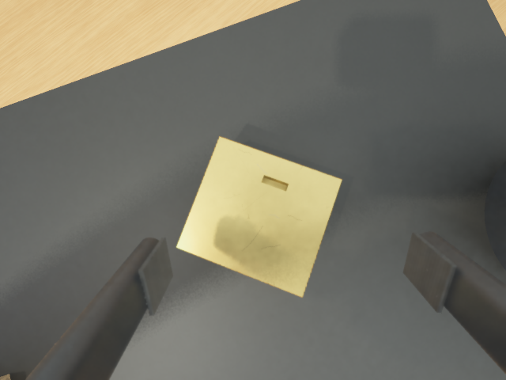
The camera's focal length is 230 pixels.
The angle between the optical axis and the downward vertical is 6°.
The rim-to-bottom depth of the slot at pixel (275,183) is 10 millimeters.
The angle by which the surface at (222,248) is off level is 0°.
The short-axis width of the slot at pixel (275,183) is 5 millimeters.
